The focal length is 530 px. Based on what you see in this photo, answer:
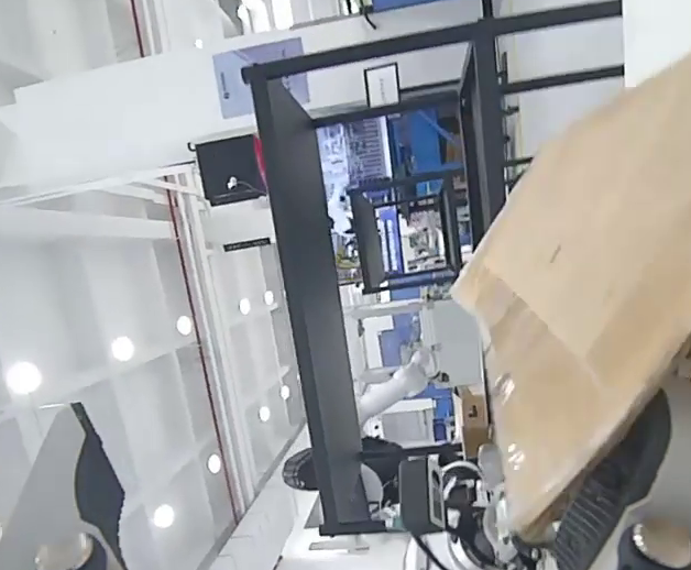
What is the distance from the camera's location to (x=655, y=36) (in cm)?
53.3

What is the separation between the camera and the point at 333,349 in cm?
99.6

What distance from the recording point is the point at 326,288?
0.984 metres

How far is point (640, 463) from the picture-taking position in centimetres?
7.9

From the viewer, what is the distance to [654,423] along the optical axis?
82mm

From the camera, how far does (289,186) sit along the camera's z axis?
0.880m

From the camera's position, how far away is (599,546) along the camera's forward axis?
76 millimetres

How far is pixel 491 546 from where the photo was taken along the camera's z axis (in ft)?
1.531
